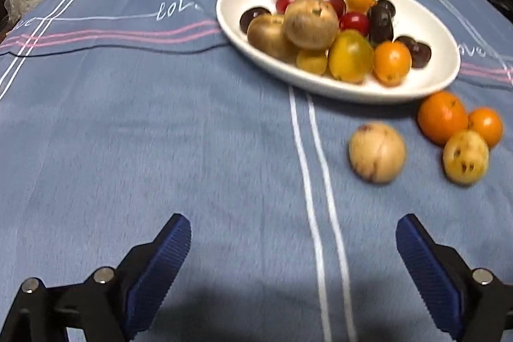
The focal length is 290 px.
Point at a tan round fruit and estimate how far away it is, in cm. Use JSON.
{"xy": [377, 151], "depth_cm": 17.3}
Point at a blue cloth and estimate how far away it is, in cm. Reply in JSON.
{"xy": [293, 333], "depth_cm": 12.1}
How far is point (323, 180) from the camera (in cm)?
18.2
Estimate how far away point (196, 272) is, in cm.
13.4
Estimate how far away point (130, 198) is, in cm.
15.3
